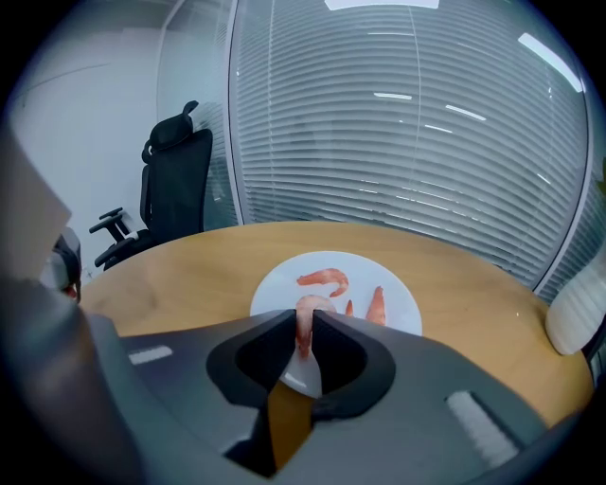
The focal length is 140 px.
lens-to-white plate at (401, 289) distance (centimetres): 12.8
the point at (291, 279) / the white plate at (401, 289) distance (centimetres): 11.8
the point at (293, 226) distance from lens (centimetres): 28.0
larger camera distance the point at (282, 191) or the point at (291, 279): point at (282, 191)
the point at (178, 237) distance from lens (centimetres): 50.1
